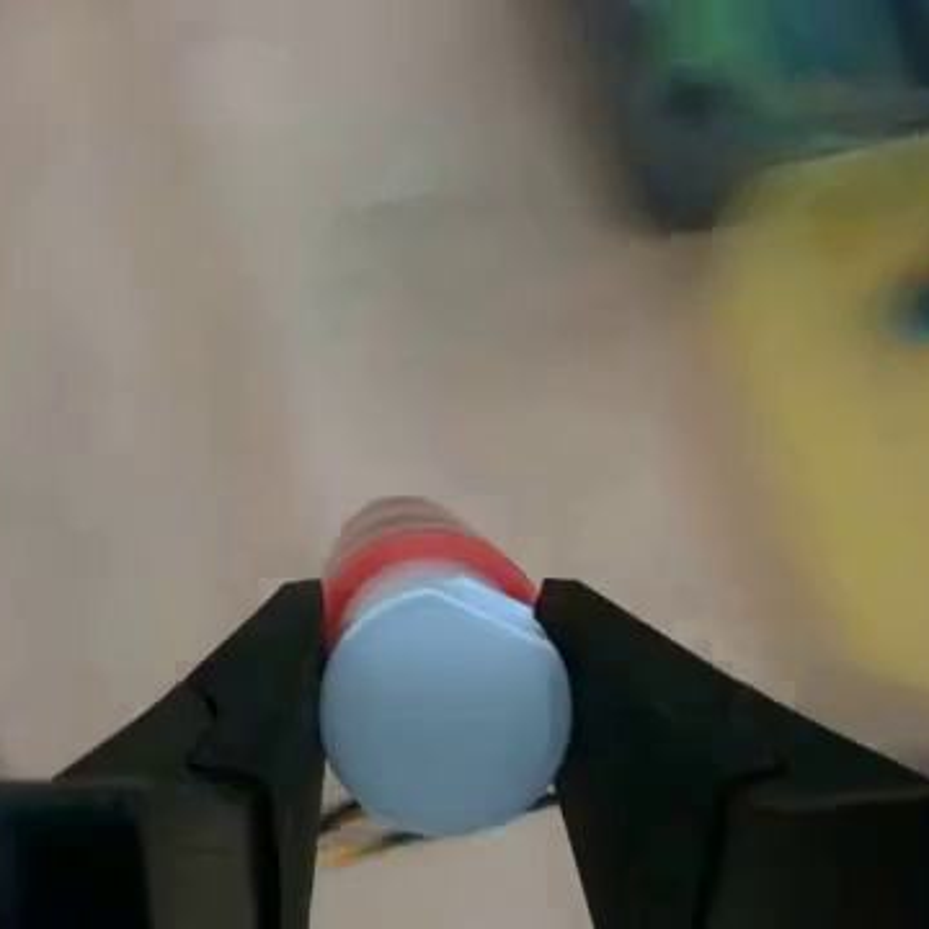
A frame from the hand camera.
(1) How wide must the gripper open to fit around the white cap at [447, 682] in centimetres? Return JSON.
Solution: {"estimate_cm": 2.8}
(2) Please tell me the depth of the white cap at [447, 682] as seen from the camera. (in centimetres) Return JSON.
Solution: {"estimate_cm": 9.1}
